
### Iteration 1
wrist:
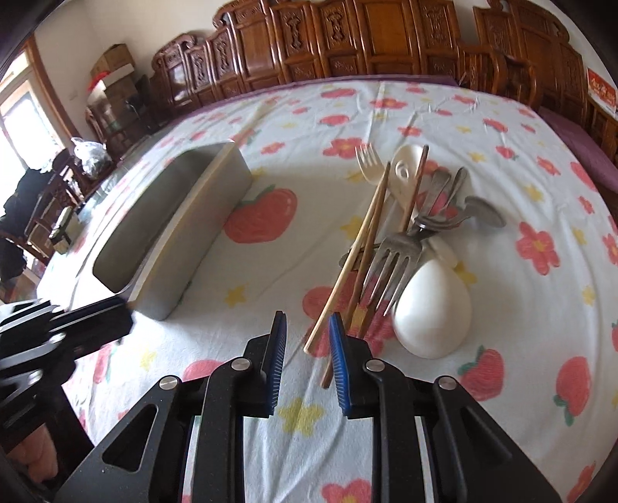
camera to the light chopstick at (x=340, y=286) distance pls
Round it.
Roughly 15 centimetres

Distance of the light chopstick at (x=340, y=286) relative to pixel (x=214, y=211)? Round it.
Roughly 15 centimetres


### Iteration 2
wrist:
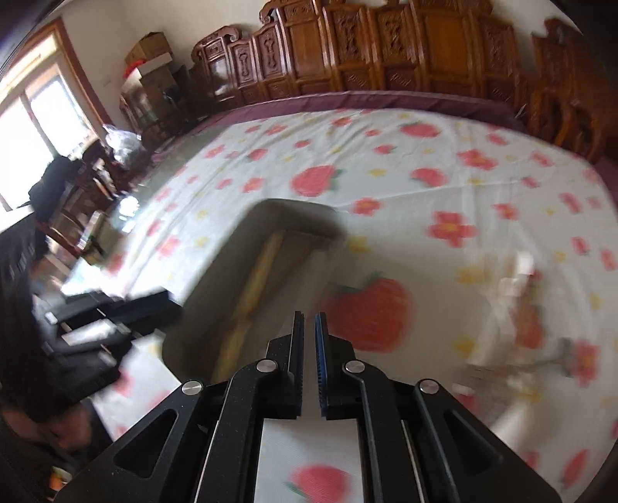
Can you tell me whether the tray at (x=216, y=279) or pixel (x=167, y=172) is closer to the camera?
The tray at (x=216, y=279)

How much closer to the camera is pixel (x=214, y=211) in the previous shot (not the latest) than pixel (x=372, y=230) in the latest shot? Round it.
5 centimetres

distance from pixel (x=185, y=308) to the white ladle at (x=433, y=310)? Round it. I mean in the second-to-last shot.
Roughly 19 centimetres


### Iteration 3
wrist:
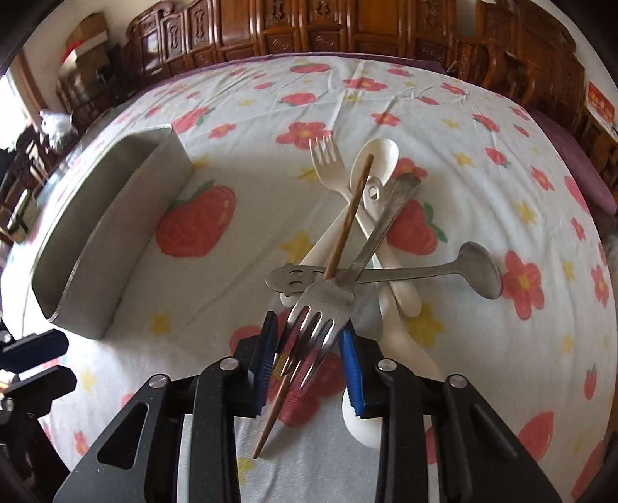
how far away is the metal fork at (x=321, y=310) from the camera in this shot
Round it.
Roughly 11 centimetres

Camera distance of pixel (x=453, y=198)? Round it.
Roughly 17 centimetres


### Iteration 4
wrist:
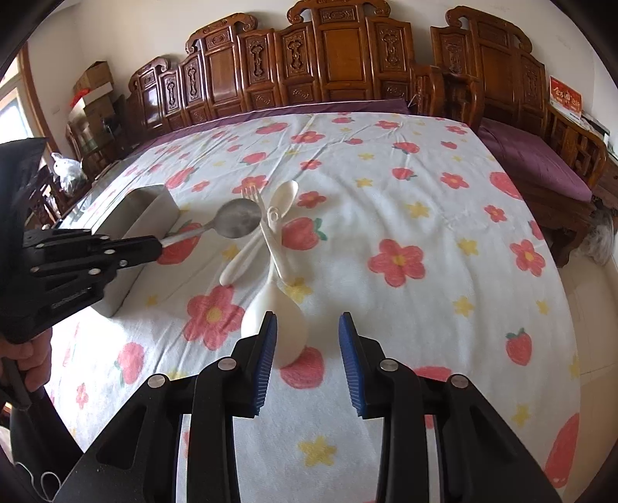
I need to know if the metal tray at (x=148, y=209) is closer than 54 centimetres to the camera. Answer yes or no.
Yes

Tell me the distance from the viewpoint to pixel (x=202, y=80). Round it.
Roughly 105 centimetres


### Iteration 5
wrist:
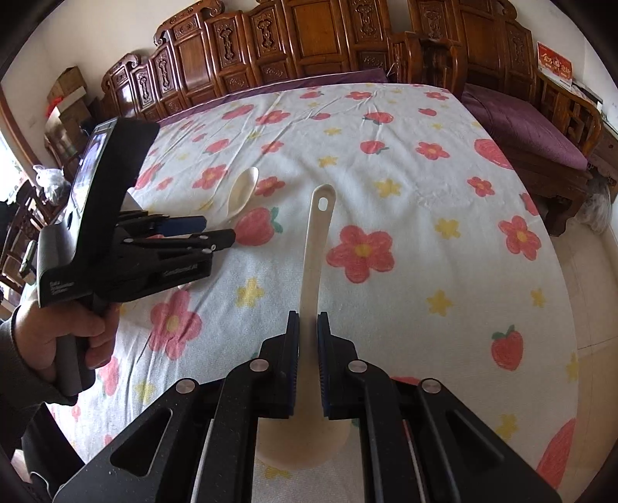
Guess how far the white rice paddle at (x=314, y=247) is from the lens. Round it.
Roughly 15 centimetres


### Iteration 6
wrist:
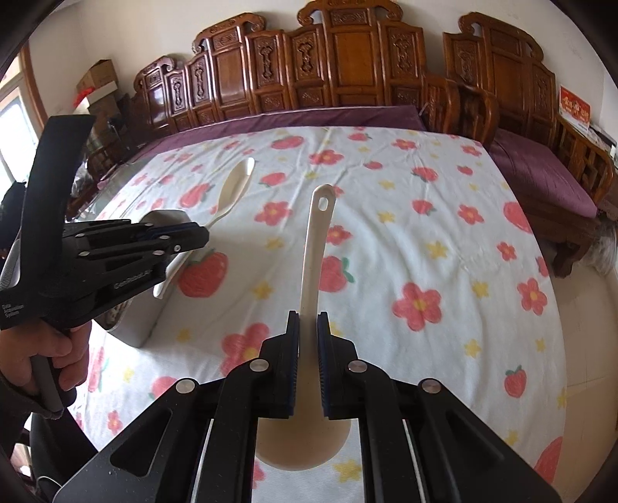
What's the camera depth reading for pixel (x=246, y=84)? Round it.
Roughly 104 centimetres

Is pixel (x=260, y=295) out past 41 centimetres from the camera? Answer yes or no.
No

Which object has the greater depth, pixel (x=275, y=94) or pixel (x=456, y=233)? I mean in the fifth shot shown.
Pixel (x=275, y=94)

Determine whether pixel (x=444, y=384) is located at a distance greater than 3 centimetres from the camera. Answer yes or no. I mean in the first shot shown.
Yes

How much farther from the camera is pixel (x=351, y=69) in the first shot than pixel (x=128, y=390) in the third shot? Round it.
75 centimetres

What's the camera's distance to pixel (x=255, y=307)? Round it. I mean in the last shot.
Roughly 26 centimetres

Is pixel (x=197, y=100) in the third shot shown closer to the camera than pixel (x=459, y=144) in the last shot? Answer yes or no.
Yes

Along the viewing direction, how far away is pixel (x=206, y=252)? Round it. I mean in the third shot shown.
Roughly 16 centimetres

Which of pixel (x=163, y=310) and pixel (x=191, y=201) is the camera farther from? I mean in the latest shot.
Pixel (x=191, y=201)

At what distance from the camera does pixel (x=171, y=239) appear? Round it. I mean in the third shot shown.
Roughly 17 centimetres

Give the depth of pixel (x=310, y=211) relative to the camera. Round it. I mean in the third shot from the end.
Roughly 28 centimetres

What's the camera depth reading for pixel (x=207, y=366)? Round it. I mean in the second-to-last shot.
Roughly 16 centimetres

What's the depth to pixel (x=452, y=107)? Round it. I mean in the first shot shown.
Roughly 30 centimetres

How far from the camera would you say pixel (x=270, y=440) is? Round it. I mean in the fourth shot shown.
Roughly 13 centimetres

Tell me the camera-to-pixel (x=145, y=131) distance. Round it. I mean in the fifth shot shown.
Roughly 9 centimetres

